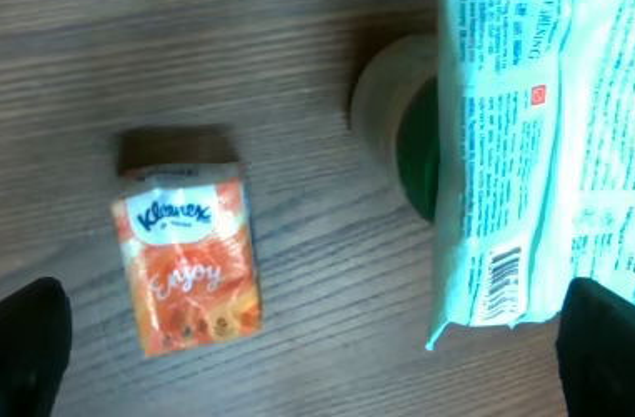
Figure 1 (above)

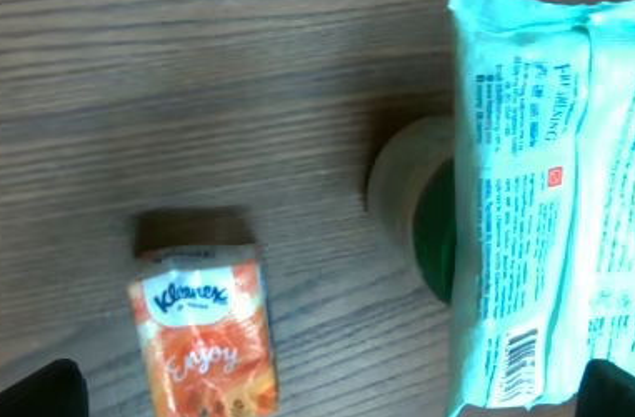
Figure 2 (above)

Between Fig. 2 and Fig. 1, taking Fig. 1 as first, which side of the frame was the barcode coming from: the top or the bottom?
the top
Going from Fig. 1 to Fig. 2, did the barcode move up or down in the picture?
down
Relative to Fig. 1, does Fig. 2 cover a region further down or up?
up
